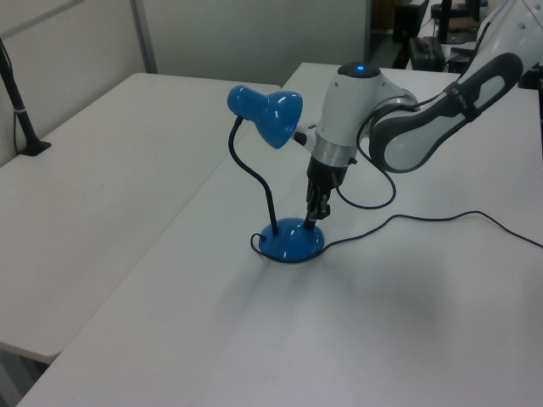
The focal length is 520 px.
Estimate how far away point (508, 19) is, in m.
0.778
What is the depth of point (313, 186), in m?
1.034
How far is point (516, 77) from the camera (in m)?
0.779
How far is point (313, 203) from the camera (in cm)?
103.2
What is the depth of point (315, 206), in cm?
103.6
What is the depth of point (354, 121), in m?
0.886
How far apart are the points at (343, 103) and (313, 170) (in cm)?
15.5
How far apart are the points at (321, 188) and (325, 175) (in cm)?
3.2
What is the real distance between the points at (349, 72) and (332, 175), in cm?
19.7
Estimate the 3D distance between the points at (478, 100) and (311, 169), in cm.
32.0
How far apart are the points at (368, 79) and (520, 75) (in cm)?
22.7
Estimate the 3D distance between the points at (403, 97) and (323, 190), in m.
0.225
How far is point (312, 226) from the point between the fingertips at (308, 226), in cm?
1.9
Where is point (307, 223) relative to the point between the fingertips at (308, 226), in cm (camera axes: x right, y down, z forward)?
-0.3, -0.8, -1.8
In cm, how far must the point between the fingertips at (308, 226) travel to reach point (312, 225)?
2.2
